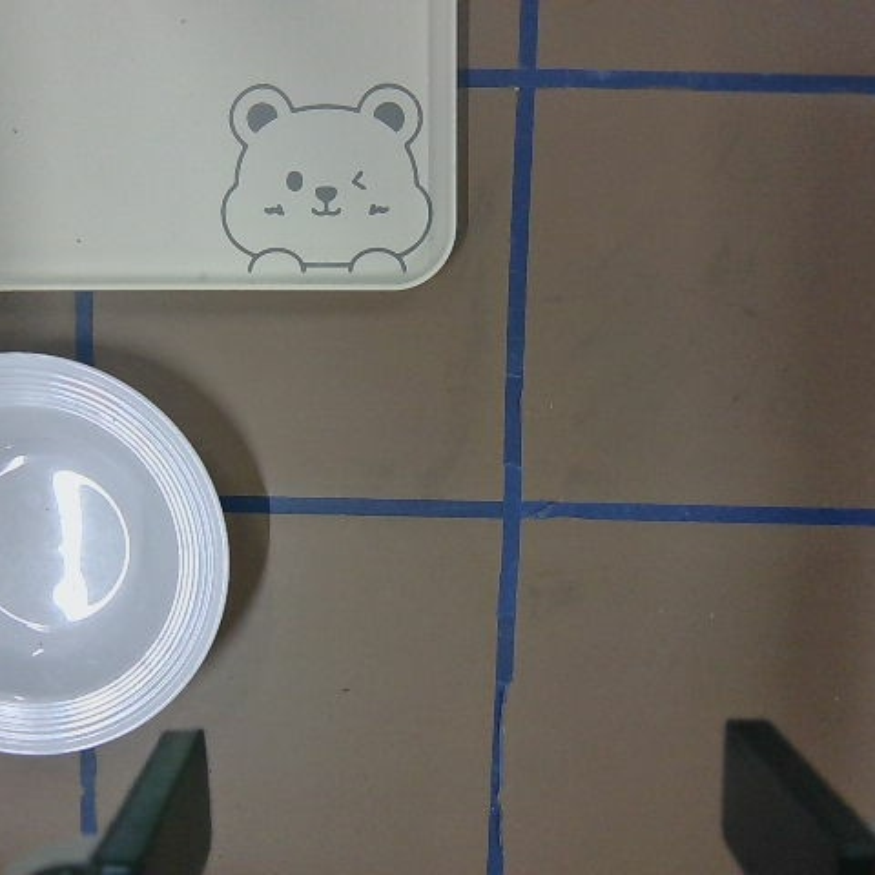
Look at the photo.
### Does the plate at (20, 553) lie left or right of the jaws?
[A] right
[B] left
B

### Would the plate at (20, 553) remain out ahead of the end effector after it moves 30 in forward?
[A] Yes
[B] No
B

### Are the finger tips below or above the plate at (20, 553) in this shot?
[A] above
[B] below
B

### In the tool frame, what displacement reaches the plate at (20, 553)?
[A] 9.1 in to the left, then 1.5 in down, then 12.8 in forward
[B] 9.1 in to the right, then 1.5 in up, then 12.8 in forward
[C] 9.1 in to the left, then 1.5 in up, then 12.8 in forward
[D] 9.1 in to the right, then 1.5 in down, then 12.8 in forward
A

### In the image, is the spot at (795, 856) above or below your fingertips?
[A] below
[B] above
A

